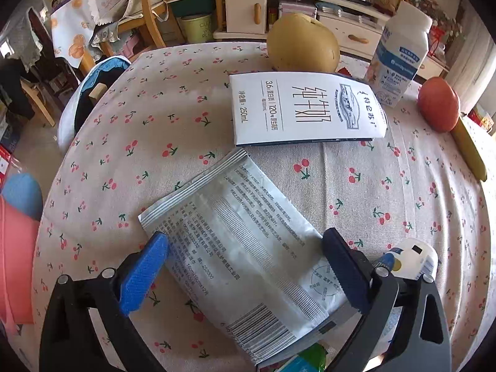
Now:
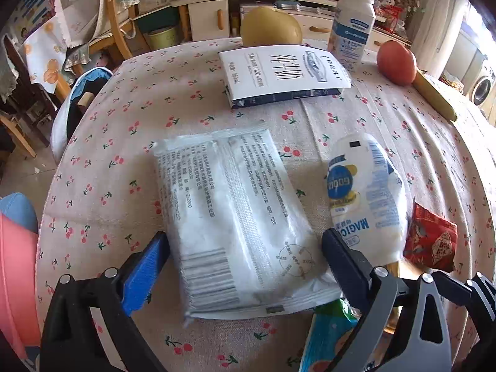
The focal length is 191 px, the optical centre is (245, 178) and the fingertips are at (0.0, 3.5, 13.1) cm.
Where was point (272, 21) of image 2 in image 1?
[305, 36]
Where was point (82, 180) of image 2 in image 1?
[77, 194]
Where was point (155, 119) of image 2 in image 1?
[153, 142]
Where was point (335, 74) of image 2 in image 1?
[370, 119]
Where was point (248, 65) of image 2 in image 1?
[263, 98]
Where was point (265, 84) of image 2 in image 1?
[279, 127]
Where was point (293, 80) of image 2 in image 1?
[316, 124]
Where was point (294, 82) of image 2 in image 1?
[317, 126]
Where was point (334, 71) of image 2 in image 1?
[370, 114]
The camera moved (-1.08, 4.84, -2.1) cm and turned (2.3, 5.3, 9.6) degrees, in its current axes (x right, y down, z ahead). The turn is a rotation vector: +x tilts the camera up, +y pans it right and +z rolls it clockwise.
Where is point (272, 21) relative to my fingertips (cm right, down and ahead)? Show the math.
Match in image 1: (305, 36)
Lens distortion: too large to triangulate
Estimated depth ≈ 16.2 cm
Right of the camera ≈ 3.1 cm
Down from the camera ≈ -18.1 cm
Offset = (right, down, depth) − fingertips = (3.1, -18.1, 16.2) − (0.0, 3.5, 13.1) = (3.1, -21.6, 3.1) cm
Between the fingers? no
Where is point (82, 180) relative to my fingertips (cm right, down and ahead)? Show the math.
Match in image 1: (77, 194)
Lens distortion: too large to triangulate
Estimated depth ≈ 14.1 cm
Right of the camera ≈ -16.6 cm
Down from the camera ≈ 0.2 cm
Offset = (right, down, depth) − fingertips = (-16.6, 0.2, 14.1) − (0.0, 3.5, 13.1) = (-16.6, -3.3, 1.0) cm
Between the fingers? no
